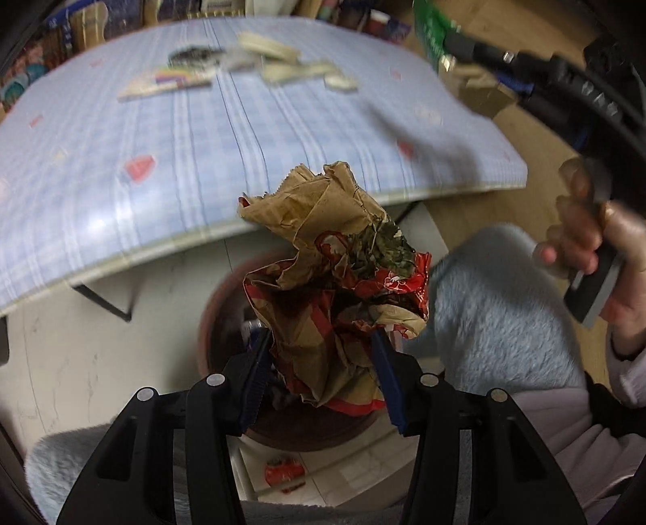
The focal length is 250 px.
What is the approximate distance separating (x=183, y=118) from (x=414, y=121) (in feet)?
0.884

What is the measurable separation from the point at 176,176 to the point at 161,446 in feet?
0.513

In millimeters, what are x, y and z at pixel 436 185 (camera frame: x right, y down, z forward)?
(131, -94, 252)

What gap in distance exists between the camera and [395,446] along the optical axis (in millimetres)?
542

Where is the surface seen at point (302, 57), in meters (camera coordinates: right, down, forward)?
(-0.028, -0.307, 0.264)

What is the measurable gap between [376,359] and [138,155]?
204 mm

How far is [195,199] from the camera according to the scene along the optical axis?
14.8cm

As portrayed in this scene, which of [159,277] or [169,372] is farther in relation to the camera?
[159,277]

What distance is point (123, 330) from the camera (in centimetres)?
46.3

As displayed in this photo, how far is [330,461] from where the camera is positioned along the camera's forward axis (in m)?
0.493

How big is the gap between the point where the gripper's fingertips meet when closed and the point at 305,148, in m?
0.141

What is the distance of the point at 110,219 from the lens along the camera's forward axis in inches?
4.72

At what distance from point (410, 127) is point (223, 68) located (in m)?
0.237

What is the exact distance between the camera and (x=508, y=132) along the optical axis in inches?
20.44

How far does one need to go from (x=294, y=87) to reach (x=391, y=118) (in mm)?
118

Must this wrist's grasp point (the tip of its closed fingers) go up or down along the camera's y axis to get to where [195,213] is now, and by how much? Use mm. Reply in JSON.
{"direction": "up", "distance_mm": 72}

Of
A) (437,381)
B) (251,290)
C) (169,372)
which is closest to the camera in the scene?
(437,381)

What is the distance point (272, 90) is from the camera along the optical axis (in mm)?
204

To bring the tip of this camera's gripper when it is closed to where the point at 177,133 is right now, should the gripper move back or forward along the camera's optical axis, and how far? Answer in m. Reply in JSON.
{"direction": "forward", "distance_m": 0.020}

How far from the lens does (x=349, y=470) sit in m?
0.491

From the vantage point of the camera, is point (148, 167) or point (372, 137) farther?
point (372, 137)

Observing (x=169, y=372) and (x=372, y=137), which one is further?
(x=169, y=372)

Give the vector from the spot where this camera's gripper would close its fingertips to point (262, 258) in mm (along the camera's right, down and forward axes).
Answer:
(-73, -47, 173)

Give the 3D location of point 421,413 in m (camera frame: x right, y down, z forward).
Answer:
(0.031, 0.045, 0.063)

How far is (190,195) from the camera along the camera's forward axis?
146mm

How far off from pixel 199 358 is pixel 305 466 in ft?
1.552

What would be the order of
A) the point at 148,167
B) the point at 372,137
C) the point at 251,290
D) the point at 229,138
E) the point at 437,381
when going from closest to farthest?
the point at 437,381
the point at 251,290
the point at 148,167
the point at 229,138
the point at 372,137
